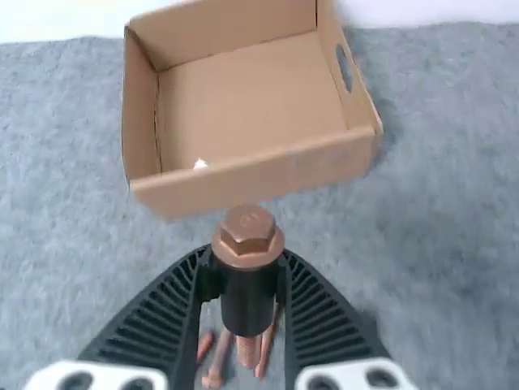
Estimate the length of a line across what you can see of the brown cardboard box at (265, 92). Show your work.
Real size ~ 19.9 cm
Opposite edges: (122, 121), (360, 74)
Size in pixels = sqrt((360 - 122)**2 + (121 - 74)**2) = 243 px
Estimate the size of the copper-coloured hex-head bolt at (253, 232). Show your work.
Real size ~ 2.0 cm
Opposite edges: (229, 265), (269, 213)
Size in pixels = sqrt((269 - 229)**2 + (265 - 213)**2) = 66 px
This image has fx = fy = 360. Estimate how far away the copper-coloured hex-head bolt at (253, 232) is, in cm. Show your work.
Depth = focal length * real size / size in pixels = 360 * 2.0 / 66 = 10.9 cm
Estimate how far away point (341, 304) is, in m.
0.10
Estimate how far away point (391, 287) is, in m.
0.28
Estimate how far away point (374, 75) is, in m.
0.37
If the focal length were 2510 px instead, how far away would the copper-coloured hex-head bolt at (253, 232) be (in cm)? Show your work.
Depth = focal length * real size / size in pixels = 2510 * 2.0 / 66 = 76.1 cm
